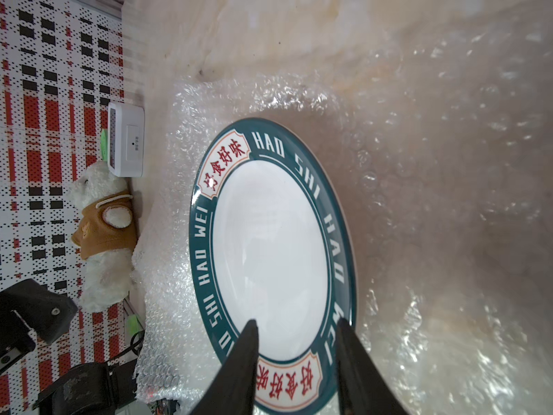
Input: what is distance of the surface at column 208, row 68 to the camera
Output: ~26.7 cm.
Input: What is the distance between the camera and the surface at column 290, row 54?
Output: ~17.0 cm.
Input: I want to know how far the surface at column 236, row 401 is from the surface at column 311, row 215.
Output: ~9.6 cm.
Input: Depth to the surface at column 326, row 311, please.
Output: ~13.9 cm.
Input: Distance of the surface at column 319, row 265 from the lens?
Output: ~14.4 cm.
